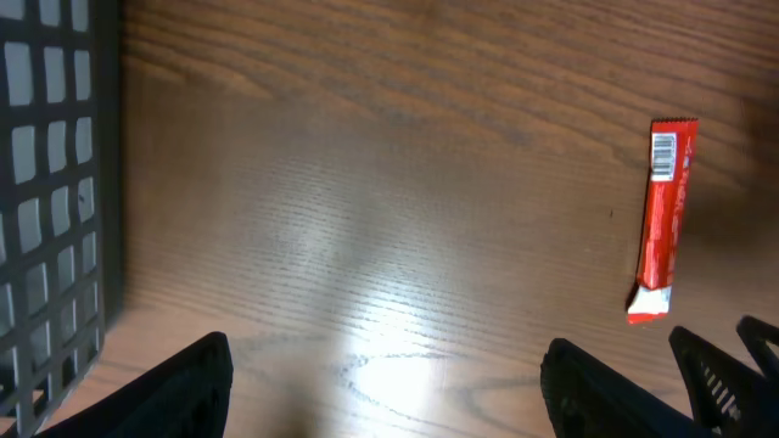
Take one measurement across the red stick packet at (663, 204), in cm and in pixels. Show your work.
Actual size ~ 15.5 cm
Edges: (649, 320), (675, 120)
Size in pixels = sqrt((675 - 649)**2 + (320 - 120)**2) = 202 px
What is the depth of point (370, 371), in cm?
33.9
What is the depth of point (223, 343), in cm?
9.2
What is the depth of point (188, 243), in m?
0.304
